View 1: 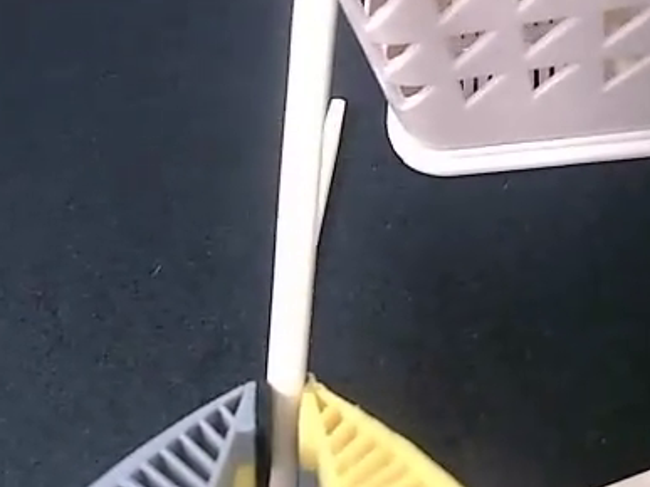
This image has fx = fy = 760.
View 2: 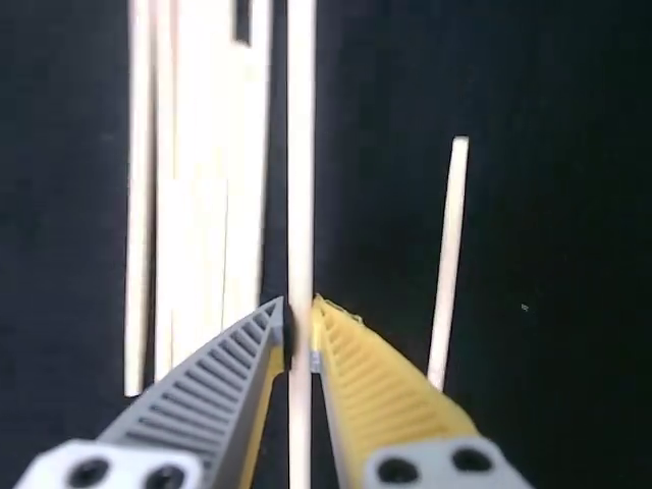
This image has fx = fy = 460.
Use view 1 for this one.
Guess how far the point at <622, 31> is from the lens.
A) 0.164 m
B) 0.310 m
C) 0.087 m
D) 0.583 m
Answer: A
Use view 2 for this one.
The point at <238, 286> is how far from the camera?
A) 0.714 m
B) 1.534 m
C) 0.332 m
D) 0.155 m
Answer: D
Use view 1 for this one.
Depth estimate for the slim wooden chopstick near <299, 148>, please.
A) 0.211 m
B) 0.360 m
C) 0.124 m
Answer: C
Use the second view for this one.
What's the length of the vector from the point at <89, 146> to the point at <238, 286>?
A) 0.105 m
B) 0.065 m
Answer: B
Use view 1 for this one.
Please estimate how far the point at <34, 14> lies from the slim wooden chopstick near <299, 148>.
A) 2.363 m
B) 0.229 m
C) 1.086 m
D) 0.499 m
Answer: B
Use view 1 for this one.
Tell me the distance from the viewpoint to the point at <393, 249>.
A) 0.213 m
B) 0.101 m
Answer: A
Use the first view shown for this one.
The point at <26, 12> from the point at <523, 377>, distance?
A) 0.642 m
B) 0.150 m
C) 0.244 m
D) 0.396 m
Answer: C
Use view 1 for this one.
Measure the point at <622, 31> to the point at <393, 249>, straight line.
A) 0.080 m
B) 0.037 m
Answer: A
